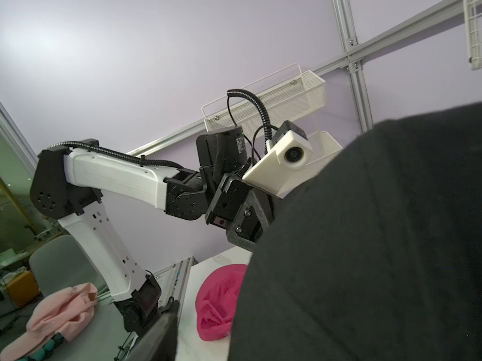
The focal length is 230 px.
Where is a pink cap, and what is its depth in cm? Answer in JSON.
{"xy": [216, 302], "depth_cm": 54.8}
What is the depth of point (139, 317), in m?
0.488
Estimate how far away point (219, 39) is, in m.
0.652
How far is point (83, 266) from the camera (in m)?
1.325
